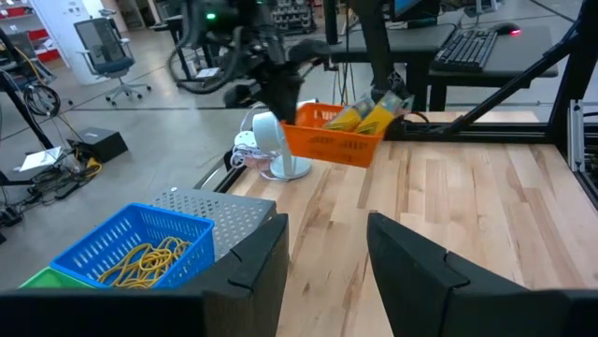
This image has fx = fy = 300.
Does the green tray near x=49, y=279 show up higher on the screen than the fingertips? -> no
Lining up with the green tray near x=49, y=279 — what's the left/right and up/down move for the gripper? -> 293 millimetres to the left; 172 millimetres down
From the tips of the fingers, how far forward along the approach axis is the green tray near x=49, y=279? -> 176 millimetres
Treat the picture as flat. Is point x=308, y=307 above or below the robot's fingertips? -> below
